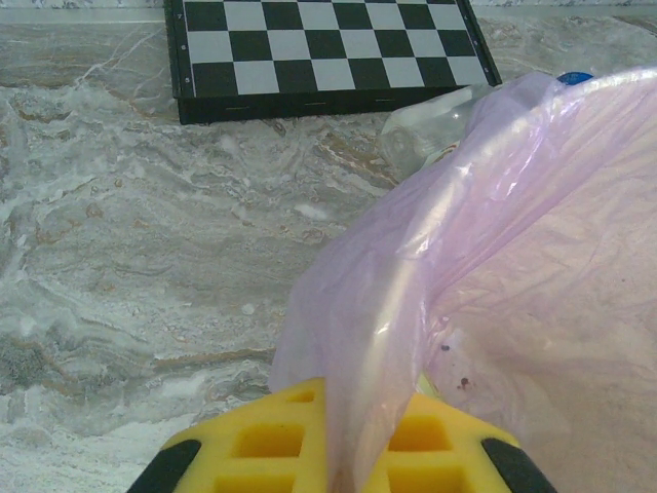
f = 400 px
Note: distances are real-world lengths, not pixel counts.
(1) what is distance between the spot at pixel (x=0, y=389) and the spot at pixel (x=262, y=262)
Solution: ~22.5 cm
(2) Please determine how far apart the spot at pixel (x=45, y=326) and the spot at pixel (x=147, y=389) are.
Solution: ~9.9 cm
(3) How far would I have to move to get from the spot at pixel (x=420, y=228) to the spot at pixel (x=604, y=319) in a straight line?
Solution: ~19.0 cm
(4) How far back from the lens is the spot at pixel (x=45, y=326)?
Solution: ~32.8 cm
